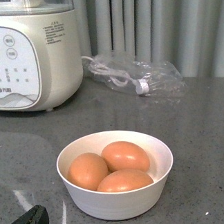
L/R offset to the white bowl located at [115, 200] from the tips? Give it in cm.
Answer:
Left 2.4 centimetres.
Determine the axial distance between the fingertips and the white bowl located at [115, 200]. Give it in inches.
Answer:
4.4 inches.
